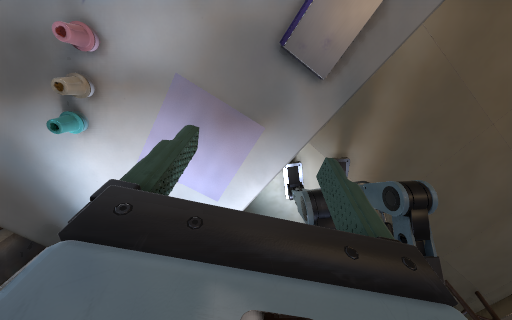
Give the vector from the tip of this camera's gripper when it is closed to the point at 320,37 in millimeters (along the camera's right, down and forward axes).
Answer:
(79, -152, 95)

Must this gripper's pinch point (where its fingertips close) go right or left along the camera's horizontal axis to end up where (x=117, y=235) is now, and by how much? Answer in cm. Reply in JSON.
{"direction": "left", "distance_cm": 3.9}

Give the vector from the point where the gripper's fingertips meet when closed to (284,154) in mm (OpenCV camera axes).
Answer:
(43, -4, 170)

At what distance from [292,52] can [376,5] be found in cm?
11.2

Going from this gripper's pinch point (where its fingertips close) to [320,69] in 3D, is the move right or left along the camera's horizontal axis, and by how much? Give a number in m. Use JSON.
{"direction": "right", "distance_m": 0.083}

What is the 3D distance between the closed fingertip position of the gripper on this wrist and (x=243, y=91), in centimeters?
16.2

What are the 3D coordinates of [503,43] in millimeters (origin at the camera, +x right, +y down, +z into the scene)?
(974, -458, 759)

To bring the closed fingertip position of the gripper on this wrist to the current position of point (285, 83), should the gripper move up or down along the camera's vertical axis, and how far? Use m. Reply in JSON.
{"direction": "up", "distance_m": 0.106}

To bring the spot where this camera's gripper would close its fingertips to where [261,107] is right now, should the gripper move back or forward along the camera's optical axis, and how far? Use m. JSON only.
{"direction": "forward", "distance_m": 0.139}

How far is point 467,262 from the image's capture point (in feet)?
4.056

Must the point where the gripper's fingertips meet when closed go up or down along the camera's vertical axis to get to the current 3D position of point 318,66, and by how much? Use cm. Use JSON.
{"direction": "up", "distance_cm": 12.1}

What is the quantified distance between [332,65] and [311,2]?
78 millimetres

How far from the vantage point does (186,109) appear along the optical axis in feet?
0.950

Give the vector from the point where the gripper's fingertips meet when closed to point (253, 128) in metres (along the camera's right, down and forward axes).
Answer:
(-0.008, -0.044, 0.151)

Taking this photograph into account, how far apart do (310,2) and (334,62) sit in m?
0.076

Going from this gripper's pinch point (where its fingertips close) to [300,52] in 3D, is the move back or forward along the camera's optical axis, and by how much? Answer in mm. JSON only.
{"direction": "forward", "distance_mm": 101}

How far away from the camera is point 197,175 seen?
332 mm

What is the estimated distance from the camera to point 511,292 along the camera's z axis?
1368 millimetres

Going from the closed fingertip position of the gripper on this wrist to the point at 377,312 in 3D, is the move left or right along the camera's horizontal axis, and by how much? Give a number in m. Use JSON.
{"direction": "right", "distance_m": 0.026}

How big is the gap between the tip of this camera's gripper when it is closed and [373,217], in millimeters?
85
